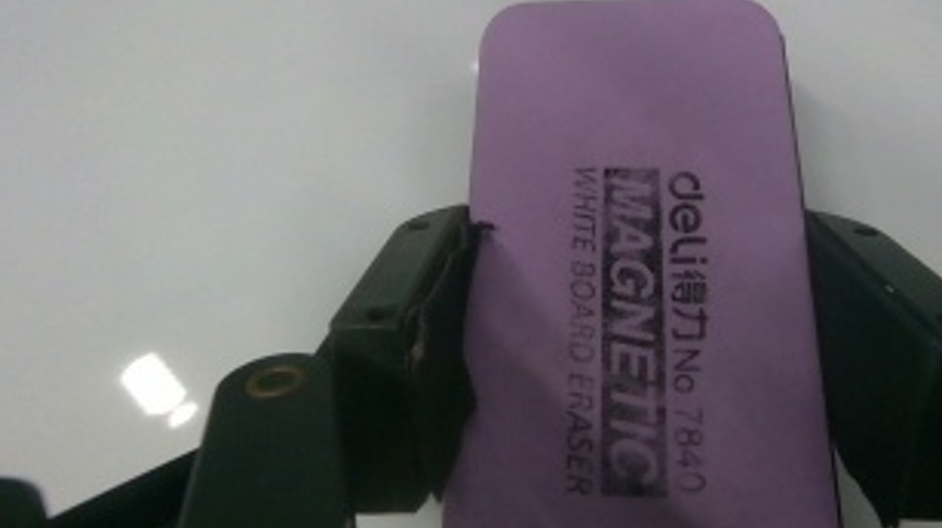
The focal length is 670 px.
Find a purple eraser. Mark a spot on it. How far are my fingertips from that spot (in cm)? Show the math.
Where the fingertips would meet: at (619, 265), depth ≈ 11.2 cm
Purple eraser: at (642, 480), depth ≈ 7.6 cm
Ahead = object depth − fingertip depth = 7.6 − 11.2 = -3.6 cm
Right of the fingertips ≈ 0.0 cm
Down from the fingertips ≈ 2.3 cm
Straight-line distance = √(ahead² + right² + down²) = √((-3.6)² + 0.0² + 2.3²) = 4.3 cm
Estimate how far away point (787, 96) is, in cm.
9.1
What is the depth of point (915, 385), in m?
0.066
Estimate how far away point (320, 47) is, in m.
0.149
